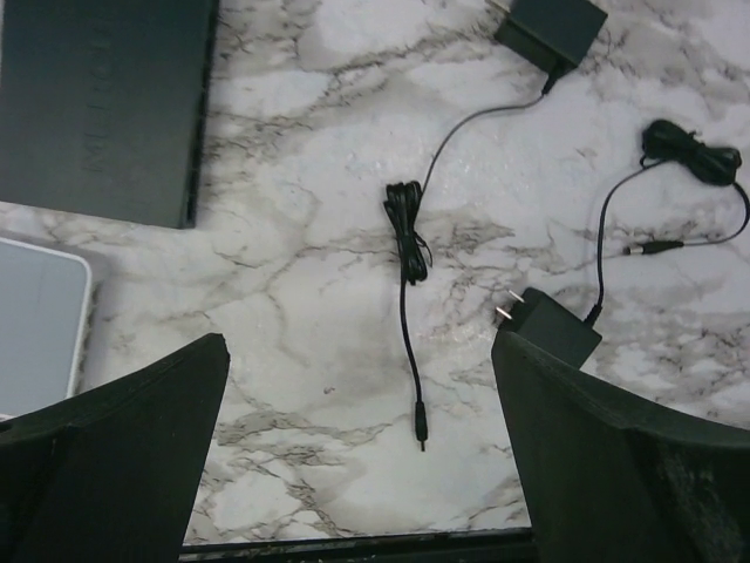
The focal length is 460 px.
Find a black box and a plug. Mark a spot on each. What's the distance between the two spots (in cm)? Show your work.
Black box: pixel (106, 79), depth: about 23.7 cm
Plug: pixel (537, 317), depth: about 27.3 cm
Gap across the image: about 26.8 cm
Depth gap = 27.3 - 23.7 = 3.6 cm
Total distance = sqrt(gap across the image^2 + depth gap^2) = sqrt(26.8^2 + 3.6^2) = 27.0 cm
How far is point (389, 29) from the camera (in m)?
0.267
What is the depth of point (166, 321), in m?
0.283
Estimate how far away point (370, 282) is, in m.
0.289
